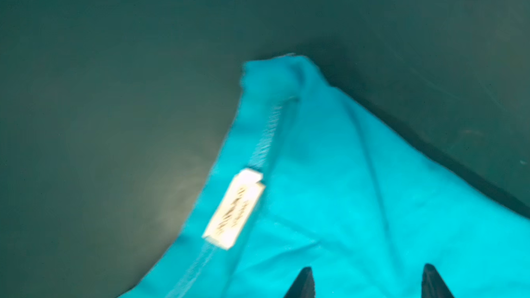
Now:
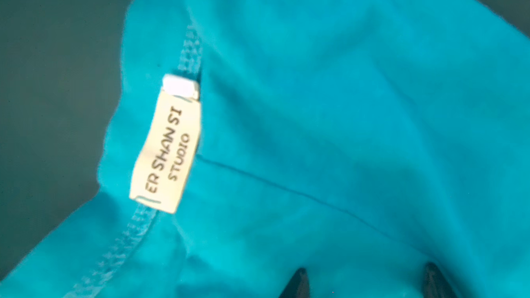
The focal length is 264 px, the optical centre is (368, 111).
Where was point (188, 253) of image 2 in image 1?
[275, 235]
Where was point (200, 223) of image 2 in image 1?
[286, 217]
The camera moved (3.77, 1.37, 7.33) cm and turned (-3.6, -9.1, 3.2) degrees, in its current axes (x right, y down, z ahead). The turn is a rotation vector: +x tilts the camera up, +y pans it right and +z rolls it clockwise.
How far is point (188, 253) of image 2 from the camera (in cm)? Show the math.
In image 1: (275, 235)
Lens distortion: small, but non-square pixels can throw off triangulation
Estimated depth: about 9.3 cm
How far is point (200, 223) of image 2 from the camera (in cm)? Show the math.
In image 1: (286, 217)
Lens distortion: small, but non-square pixels can throw off triangulation
Estimated depth: about 9.1 cm
